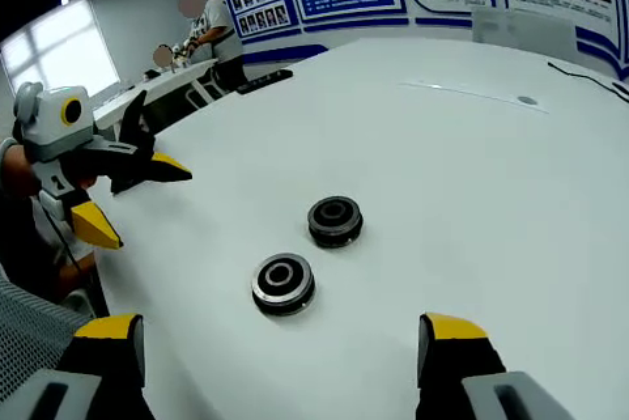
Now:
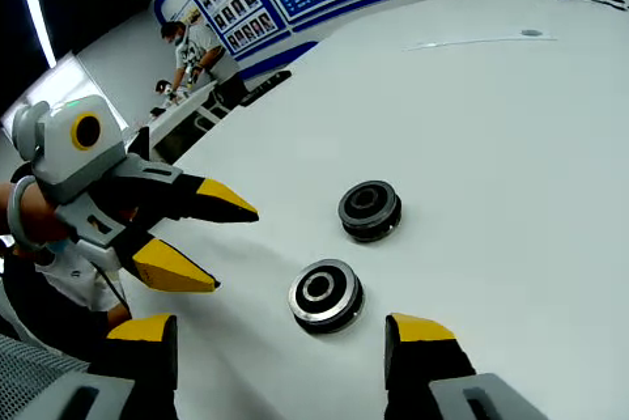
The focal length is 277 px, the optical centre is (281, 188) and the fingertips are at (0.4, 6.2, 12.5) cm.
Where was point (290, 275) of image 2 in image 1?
[256, 260]
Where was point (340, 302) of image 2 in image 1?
[294, 290]
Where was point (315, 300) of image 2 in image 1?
[274, 284]
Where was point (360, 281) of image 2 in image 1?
[314, 278]
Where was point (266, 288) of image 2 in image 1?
[231, 265]
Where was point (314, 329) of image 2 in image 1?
[268, 308]
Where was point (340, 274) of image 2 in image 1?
[299, 267]
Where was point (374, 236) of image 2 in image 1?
[334, 243]
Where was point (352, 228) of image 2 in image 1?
[316, 232]
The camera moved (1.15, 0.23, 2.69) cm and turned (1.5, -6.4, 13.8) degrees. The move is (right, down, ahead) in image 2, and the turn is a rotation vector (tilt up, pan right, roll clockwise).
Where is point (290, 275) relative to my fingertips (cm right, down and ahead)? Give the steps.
Match in image 1: (256, 260)
Lens distortion: too large to triangulate
Depth by eye ≈ 19.0 cm
Right of the camera ≈ 0.7 cm
Down from the camera ≈ 6.2 cm
Offset = (right, down, depth) - fingertips = (0.7, 6.2, 19.0) - (0.4, 6.2, 12.5) = (0.3, 0.0, 6.5) cm
Is that point where the fingertips would close? no
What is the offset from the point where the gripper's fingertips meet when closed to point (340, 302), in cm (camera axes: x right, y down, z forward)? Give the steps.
Match in image 1: (294, 290)
Lens distortion: too large to triangulate
Depth by eye ≈ 13.2 cm
Right of the camera ≈ 3.0 cm
Down from the camera ≈ 5.9 cm
Offset = (right, down, depth) - fingertips = (3.0, 5.9, 13.2) - (0.4, 6.2, 12.5) = (2.6, -0.3, 0.7) cm
Is that point where the fingertips would close? maybe
